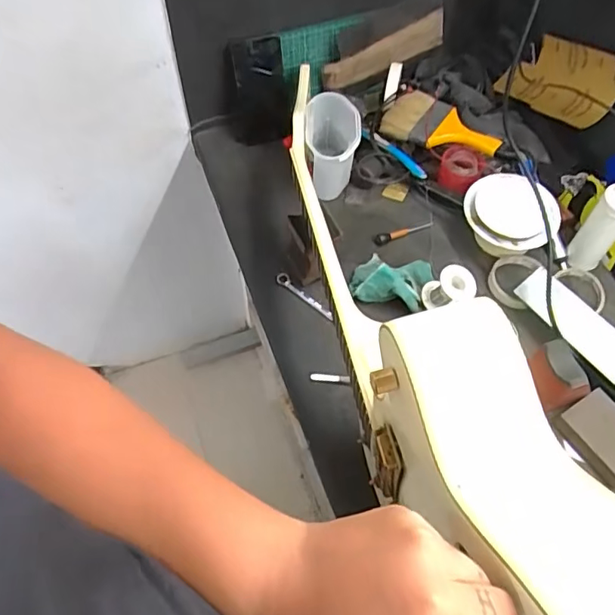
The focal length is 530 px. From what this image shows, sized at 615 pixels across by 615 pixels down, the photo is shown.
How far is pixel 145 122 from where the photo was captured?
3.024 ft

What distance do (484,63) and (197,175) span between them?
81.3cm

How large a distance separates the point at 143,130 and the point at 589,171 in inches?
28.76

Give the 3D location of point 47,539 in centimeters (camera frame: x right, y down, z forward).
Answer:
(-10.6, 9.5, 21.9)

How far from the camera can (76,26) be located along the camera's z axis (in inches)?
31.83

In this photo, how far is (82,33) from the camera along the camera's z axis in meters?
0.815

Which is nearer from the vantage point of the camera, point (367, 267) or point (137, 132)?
point (367, 267)

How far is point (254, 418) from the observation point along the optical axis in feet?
4.624

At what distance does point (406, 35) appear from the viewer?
89.9 cm

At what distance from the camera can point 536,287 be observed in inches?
29.21

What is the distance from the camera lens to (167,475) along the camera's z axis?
0.312 metres

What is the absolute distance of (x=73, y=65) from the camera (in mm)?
857

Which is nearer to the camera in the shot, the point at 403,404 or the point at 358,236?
the point at 403,404

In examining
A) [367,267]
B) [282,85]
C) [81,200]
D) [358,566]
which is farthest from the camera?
[81,200]

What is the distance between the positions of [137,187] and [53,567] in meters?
0.928

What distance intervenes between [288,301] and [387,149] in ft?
0.977

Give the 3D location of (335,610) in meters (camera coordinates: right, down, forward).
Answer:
(0.014, 0.148, 0.262)

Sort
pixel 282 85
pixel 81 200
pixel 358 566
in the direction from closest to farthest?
pixel 358 566, pixel 282 85, pixel 81 200

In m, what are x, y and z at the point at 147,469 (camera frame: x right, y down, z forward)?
(-0.093, 0.094, 0.311)

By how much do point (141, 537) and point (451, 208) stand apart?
69.0 centimetres

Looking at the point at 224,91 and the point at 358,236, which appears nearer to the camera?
the point at 358,236

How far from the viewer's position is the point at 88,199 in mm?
1053

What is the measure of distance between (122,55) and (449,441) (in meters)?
0.764
